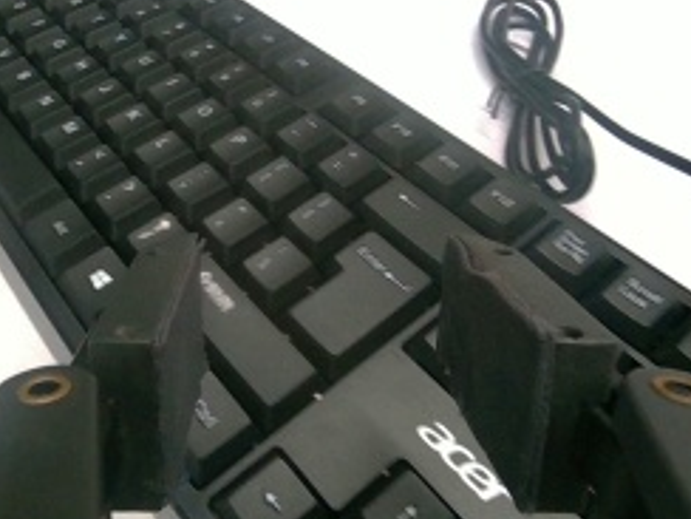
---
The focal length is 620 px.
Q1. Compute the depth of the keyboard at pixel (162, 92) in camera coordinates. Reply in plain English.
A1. The camera is 20.1 cm from the keyboard at pixel (162, 92).

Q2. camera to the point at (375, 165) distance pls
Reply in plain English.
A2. 18.1 cm from the camera.

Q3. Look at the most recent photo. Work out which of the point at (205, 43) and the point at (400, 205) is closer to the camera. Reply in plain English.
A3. The point at (400, 205) is closest.

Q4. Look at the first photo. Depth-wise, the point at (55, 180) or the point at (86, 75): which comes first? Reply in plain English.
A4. It's the point at (55, 180).

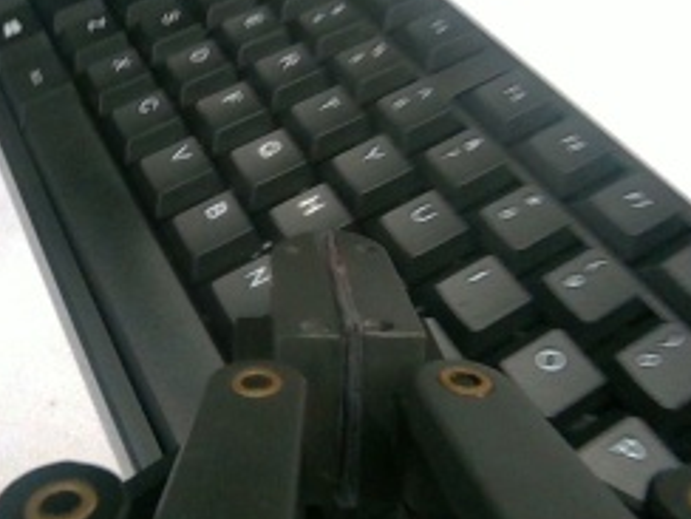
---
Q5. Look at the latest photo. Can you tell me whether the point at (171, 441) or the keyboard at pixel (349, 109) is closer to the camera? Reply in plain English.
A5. Pretty sure it's the point at (171, 441).

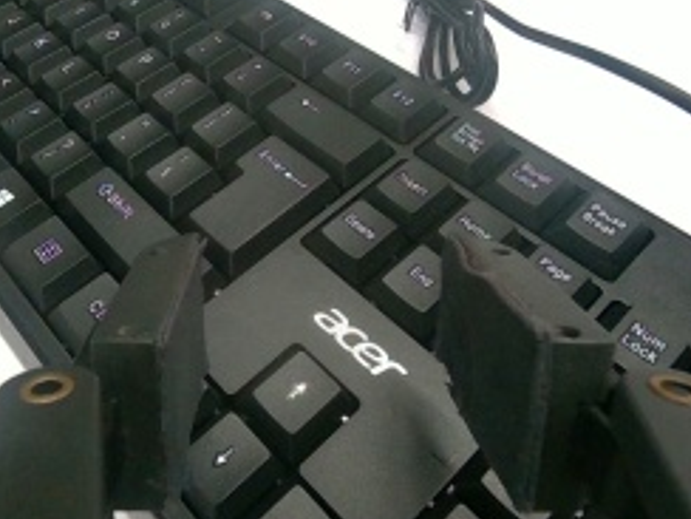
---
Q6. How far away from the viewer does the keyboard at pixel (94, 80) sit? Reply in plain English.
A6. It's 17.6 cm away.

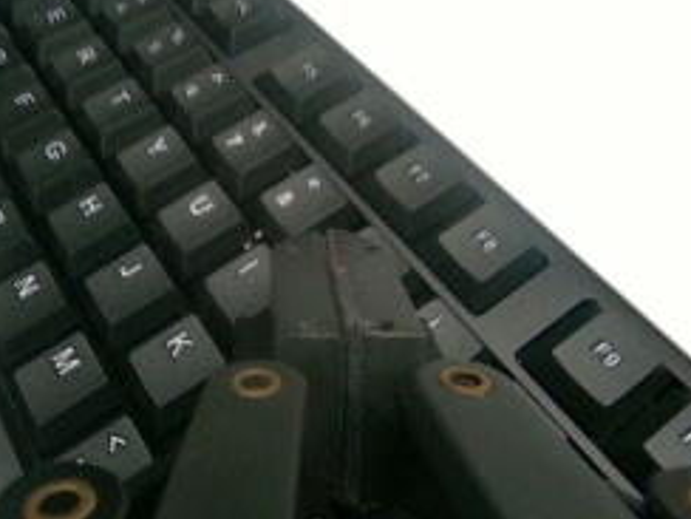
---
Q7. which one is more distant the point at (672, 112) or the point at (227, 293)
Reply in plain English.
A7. It's the point at (672, 112).

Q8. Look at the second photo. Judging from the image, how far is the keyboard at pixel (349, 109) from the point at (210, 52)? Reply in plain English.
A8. They're about 4.2 cm apart.

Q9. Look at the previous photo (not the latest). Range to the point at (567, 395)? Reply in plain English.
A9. Around 7.3 cm.

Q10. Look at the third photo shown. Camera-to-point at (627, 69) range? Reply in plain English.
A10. The camera is 14.6 cm from the point at (627, 69).

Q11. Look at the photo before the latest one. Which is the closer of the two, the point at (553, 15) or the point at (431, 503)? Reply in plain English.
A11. Should be the point at (431, 503).

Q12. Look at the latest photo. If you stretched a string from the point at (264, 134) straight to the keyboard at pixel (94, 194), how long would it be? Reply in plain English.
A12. Roughly 3.9 cm in a straight line.

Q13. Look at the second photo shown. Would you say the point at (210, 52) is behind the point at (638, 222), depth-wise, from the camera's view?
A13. yes

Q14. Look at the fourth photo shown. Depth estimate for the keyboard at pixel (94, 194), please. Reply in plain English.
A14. 12.5 cm.

